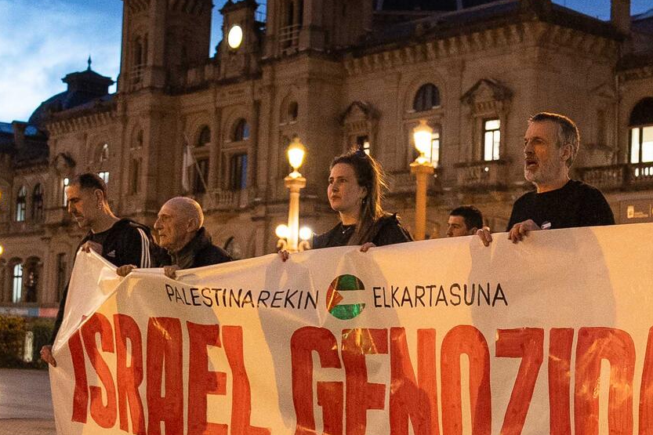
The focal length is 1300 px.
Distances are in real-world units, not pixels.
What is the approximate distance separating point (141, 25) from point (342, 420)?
5908cm

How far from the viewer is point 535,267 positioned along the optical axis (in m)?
5.70

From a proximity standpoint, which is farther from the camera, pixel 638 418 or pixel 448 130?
pixel 448 130

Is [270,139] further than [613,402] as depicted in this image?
Yes

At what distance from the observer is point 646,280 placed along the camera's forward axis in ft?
17.3

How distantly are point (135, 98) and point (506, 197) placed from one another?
24.8m

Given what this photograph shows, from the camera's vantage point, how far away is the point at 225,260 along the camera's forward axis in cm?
761

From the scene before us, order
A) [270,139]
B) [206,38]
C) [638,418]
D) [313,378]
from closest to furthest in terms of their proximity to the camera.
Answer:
[638,418]
[313,378]
[270,139]
[206,38]

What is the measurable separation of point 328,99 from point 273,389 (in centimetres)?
4396

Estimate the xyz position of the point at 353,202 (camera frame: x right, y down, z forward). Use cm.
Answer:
(14, -8, 682)

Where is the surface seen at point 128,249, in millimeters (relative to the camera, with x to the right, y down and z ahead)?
(-1143, 185, 7782)

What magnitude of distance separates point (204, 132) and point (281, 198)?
9.45 m

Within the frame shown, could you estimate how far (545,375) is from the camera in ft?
18.3

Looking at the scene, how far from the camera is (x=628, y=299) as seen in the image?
5330 mm

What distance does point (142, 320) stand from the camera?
752 cm

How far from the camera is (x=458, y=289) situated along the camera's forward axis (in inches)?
236

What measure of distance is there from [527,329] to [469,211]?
239 cm

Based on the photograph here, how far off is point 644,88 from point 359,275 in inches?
1482

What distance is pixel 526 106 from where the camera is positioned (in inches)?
1656

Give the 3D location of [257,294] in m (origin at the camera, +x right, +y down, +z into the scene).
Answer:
(-0.36, 0.40, 6.96)

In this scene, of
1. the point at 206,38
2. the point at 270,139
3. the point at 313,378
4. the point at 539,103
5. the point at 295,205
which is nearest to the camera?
the point at 313,378

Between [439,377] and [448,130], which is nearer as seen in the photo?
[439,377]

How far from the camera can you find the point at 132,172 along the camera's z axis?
2442 inches
